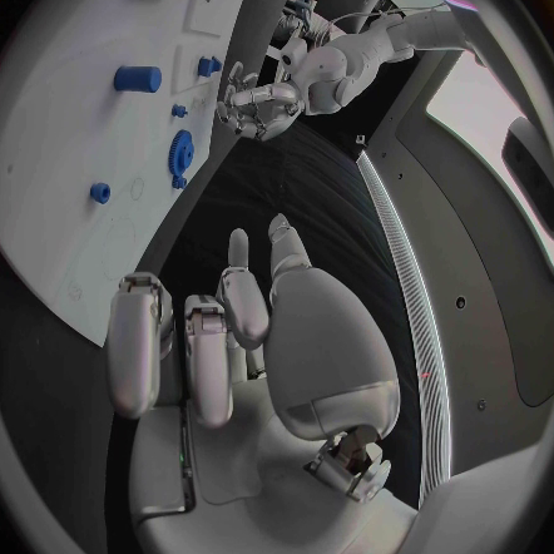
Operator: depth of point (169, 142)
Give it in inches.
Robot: 7.1in
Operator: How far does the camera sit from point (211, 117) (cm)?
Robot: 27.6cm
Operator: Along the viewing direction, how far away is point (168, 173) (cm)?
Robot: 21.1cm
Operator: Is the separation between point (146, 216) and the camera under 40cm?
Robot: yep
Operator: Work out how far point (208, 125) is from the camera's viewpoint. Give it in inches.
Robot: 11.2in
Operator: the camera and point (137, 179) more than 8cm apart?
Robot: yep
